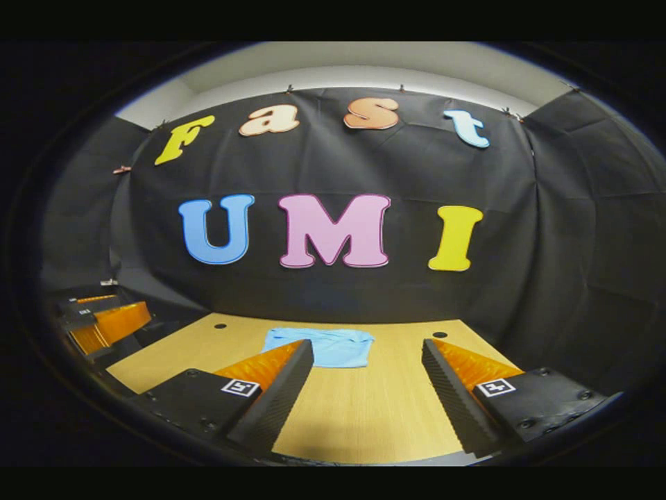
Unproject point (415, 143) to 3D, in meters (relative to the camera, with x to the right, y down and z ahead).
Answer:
(0.271, -0.446, 0.615)

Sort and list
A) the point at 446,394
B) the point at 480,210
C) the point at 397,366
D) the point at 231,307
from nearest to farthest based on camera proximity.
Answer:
the point at 446,394, the point at 397,366, the point at 480,210, the point at 231,307

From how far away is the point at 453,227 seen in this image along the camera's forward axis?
0.673 metres

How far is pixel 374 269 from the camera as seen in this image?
29.42 inches

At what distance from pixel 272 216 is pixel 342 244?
0.282 m

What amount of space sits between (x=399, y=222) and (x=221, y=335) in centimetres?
85.4

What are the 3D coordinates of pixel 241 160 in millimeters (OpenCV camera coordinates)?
(-369, -394, 674)

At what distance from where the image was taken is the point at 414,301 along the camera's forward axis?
2.515ft

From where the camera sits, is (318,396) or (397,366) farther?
(397,366)

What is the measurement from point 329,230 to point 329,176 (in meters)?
0.213

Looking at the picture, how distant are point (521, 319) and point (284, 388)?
3.375 ft

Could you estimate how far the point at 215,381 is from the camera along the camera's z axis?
66mm

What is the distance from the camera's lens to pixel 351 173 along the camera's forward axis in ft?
2.201

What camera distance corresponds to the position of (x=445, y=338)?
0.635 m

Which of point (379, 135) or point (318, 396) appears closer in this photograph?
point (318, 396)

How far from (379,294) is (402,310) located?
0.423ft

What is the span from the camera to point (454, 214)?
66.0 centimetres

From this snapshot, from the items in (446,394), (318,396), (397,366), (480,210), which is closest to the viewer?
(446,394)

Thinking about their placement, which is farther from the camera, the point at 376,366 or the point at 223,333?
the point at 223,333

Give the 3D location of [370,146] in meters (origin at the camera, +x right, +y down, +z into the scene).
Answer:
(0.111, -0.412, 0.639)

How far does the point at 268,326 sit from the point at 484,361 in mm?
854

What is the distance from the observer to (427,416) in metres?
0.278

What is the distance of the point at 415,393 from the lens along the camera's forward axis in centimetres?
38.0
